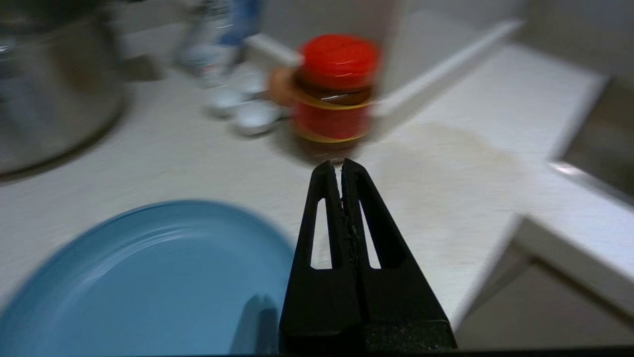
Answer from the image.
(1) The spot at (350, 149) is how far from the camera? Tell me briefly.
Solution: Somewhere near 13.4 in.
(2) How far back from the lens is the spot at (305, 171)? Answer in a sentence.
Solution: The camera is 13.0 in from the spot at (305, 171).
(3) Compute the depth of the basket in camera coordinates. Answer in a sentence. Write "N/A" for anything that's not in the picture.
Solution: N/A
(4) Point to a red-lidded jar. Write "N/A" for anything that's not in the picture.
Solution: (337, 94)
